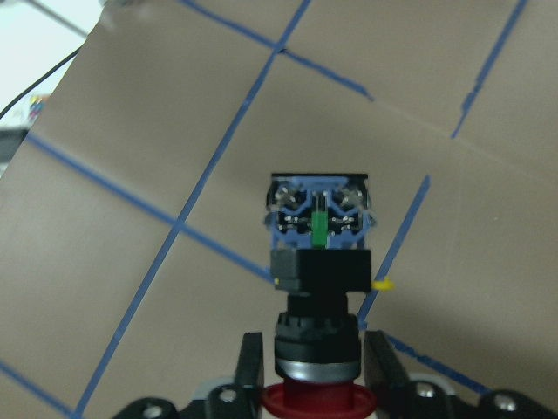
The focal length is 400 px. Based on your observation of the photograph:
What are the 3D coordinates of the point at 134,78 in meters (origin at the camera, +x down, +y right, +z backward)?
(-0.170, -0.189, -0.521)

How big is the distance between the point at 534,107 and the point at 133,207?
0.493m

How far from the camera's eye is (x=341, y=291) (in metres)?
0.143

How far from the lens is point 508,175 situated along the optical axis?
0.465 m

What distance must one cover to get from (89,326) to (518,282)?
1.620 ft

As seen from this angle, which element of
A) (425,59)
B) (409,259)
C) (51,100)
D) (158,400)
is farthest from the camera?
(51,100)

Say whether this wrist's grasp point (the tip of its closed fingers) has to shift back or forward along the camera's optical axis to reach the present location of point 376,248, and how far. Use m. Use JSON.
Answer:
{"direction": "forward", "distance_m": 0.304}

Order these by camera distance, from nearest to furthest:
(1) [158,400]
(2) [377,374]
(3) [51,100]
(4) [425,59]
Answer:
(1) [158,400]
(2) [377,374]
(4) [425,59]
(3) [51,100]

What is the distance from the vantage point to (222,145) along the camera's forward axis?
19.61 inches

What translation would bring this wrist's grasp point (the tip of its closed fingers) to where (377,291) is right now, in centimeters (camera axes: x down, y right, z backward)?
(3.3, 9.7, -29.7)

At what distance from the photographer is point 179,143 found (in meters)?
0.503

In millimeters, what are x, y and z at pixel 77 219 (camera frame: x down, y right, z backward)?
(10, -252, -499)

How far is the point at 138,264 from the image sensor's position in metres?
0.485

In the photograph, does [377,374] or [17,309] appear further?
[17,309]

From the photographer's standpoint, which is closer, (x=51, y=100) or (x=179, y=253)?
(x=179, y=253)

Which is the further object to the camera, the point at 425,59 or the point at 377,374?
the point at 425,59

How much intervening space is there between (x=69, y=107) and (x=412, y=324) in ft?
1.638

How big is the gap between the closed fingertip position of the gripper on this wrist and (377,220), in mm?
324

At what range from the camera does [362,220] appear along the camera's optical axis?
0.158 metres

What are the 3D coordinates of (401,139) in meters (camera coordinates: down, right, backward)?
(-0.085, 0.143, -0.481)

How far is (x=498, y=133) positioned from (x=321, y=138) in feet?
0.677

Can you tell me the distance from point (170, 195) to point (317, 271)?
38.2 cm

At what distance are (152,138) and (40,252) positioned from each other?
0.196 meters

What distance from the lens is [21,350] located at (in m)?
0.481

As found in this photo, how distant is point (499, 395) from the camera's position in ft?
0.344

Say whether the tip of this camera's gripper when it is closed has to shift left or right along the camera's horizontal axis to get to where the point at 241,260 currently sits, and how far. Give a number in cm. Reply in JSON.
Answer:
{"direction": "left", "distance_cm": 6.0}

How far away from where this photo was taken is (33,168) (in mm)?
514
